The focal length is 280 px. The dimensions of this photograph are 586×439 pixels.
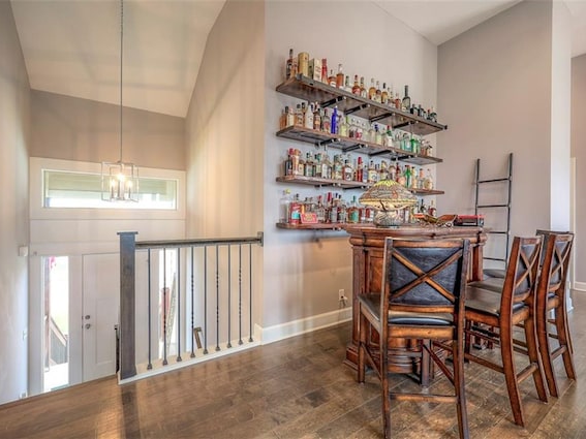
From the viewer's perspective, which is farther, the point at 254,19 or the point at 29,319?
the point at 29,319

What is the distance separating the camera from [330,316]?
2916mm

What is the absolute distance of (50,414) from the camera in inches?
58.6

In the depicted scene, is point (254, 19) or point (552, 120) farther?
point (552, 120)

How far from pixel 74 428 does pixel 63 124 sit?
4451 millimetres

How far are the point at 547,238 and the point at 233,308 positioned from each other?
8.92 feet

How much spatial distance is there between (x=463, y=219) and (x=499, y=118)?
6.75 ft

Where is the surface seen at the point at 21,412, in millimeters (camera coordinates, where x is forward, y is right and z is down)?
(1488, -1499, 1065)

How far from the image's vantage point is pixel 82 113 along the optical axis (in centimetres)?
431

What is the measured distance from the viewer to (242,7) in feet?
9.54

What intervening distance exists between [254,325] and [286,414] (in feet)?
3.57

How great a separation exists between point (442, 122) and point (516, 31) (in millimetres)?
1176

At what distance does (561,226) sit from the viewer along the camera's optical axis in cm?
340

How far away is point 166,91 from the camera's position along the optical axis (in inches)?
183

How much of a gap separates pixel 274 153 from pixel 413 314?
1732 millimetres

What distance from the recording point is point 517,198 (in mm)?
3438

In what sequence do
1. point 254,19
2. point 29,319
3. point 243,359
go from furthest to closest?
point 29,319 → point 254,19 → point 243,359

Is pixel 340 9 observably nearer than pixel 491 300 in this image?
No

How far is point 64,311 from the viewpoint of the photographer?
4341 mm

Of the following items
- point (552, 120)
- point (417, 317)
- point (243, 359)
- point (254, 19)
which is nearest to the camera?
point (417, 317)

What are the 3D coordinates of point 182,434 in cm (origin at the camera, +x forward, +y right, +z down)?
(141, -56, 109)

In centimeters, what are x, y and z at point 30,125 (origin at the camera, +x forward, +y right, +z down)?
(391, -379, -136)

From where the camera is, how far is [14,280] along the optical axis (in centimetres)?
326
